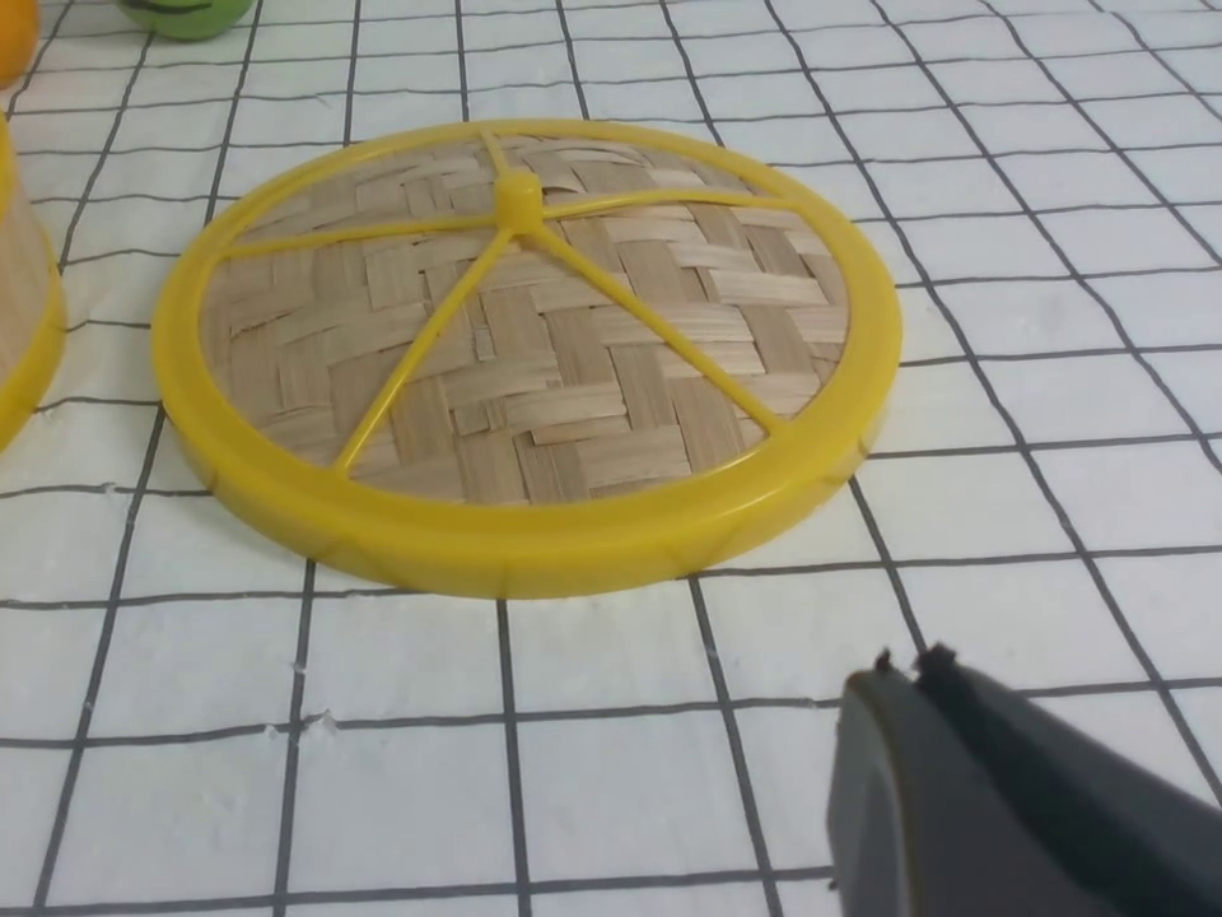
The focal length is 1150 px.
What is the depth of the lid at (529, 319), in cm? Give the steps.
Physical size ≈ 18.9 cm
Edges: (200, 319), (849, 319)
Size in pixels = 849 − 200 = 649 px
Depth = focal length × physical size ÷ size in pixels = 1150 × 18.9 ÷ 649 = 33.5 cm
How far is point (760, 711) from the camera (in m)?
0.260
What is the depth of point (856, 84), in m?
0.477
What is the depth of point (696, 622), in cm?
27.9
